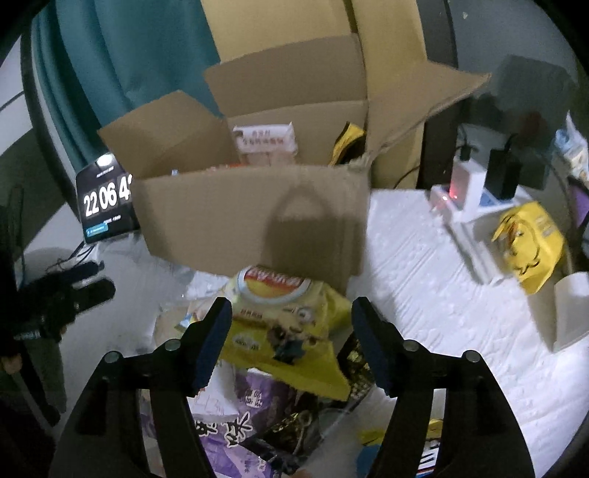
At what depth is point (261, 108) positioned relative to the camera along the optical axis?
1.132 ft

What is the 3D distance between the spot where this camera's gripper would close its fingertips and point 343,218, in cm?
6.6

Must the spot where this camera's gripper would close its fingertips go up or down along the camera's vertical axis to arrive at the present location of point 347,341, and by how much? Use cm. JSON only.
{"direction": "down", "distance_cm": 3.7}

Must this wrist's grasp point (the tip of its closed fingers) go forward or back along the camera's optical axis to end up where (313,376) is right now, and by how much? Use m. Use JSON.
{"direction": "back", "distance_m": 0.021}

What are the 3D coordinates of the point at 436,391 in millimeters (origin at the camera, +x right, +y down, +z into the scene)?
(114, 120, 121)

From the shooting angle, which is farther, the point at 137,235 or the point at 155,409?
the point at 137,235

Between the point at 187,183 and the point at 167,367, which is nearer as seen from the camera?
the point at 167,367

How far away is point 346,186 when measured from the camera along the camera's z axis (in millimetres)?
141

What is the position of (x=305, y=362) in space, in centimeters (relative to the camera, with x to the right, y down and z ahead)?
(0.7, 6.8, 11.4)

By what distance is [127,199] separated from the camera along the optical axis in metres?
0.35

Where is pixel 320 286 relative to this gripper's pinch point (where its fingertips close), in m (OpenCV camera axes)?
(0.018, -0.005, 0.022)

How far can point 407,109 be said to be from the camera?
0.14 m

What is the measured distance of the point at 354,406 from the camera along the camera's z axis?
0.12 meters

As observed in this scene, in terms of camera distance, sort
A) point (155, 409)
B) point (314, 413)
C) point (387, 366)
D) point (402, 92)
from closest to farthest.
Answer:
point (155, 409), point (387, 366), point (314, 413), point (402, 92)

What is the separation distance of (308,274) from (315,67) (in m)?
0.29

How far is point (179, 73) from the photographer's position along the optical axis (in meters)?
0.30

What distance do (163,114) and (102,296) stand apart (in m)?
0.31

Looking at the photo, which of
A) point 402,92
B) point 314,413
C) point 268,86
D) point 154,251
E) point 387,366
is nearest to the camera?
point 387,366

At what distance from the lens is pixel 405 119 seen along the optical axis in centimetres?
12.8

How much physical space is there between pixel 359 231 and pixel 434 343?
0.12 meters

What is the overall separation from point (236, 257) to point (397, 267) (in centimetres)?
16.5

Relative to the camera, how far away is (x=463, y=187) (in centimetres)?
20.7

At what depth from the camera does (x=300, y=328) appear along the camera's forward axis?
0.407 ft

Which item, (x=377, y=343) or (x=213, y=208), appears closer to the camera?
(x=377, y=343)

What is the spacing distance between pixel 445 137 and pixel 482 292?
26.2cm

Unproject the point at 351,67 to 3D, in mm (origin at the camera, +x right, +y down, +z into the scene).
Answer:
(84, -247, 246)

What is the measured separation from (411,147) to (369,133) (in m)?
0.18
